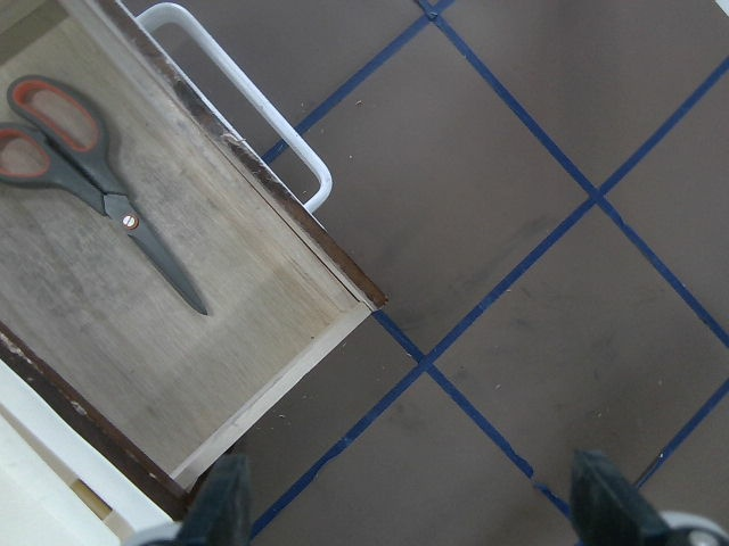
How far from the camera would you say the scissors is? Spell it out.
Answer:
Thirty-five centimetres
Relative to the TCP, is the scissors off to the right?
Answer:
Nope
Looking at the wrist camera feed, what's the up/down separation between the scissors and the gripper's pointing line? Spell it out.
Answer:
Up twelve centimetres
